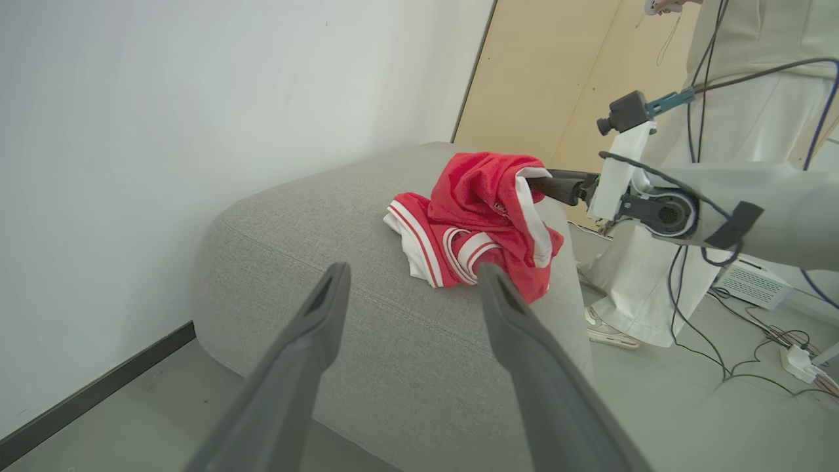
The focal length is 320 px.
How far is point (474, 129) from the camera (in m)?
1.501
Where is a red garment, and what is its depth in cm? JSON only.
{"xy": [473, 227], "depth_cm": 34.3}
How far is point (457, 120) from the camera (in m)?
1.544
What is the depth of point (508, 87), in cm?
140.6
